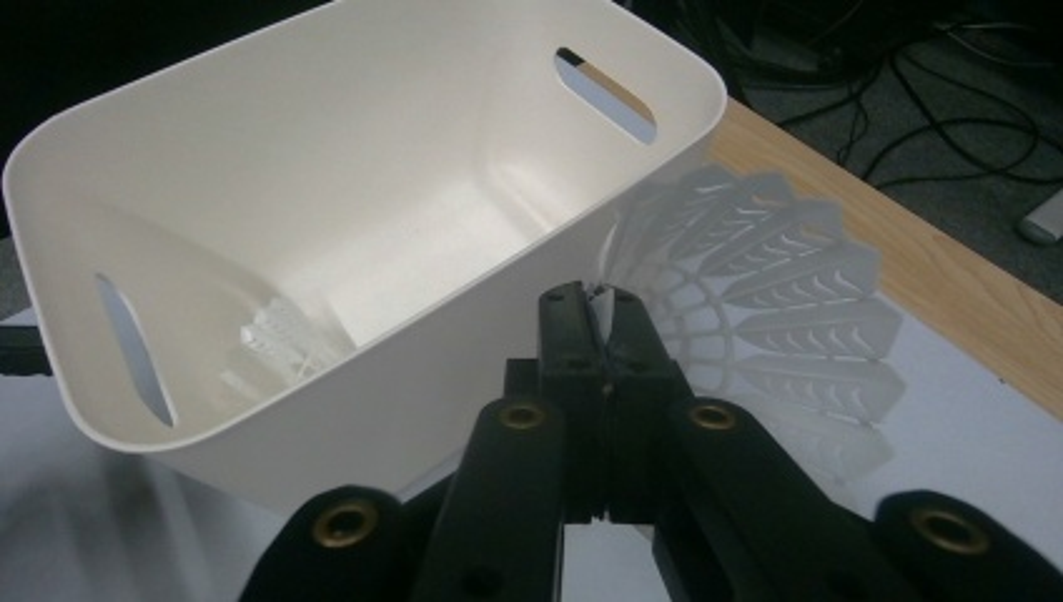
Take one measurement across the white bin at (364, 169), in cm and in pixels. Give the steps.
Actual size ≈ 24.9 cm
Edges: (55, 368), (723, 107)
Size in the image = √((723 - 55)² + (368 - 107)²) = 717 px
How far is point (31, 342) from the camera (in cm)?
19.7
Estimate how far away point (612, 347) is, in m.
0.088
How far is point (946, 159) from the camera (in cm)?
127.9
